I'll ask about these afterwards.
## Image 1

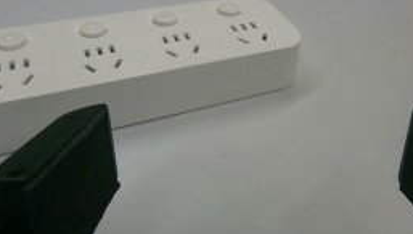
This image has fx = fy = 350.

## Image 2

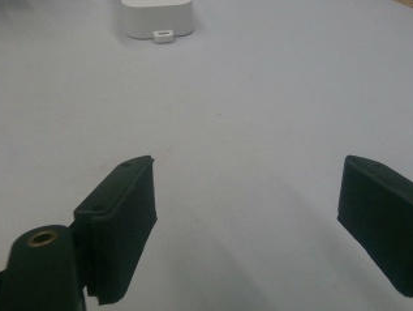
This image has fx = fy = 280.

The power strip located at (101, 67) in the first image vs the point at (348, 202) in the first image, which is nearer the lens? point at (348, 202) in the first image
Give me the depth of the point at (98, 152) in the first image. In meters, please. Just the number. 0.091
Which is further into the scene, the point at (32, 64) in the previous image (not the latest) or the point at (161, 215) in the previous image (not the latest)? point at (32, 64) in the previous image (not the latest)
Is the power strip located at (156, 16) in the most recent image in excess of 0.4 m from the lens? Nope.
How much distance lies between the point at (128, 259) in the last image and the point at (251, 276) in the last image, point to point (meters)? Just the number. 0.078
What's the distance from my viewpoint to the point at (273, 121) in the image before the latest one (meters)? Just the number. 0.197
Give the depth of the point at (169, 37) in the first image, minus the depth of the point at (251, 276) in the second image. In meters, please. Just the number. 0.068
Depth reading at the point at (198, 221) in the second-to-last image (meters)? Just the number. 0.149
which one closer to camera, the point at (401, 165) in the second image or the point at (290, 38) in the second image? point at (401, 165) in the second image
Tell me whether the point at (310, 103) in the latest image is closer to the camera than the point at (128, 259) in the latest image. Nope.
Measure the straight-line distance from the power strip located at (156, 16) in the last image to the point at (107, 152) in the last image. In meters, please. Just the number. 0.152
